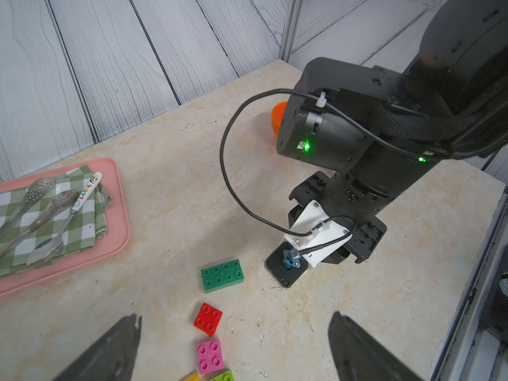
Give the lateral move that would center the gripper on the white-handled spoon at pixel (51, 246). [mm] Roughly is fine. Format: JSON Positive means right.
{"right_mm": -277}

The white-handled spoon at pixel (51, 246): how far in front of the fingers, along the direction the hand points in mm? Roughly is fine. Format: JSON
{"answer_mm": 203}

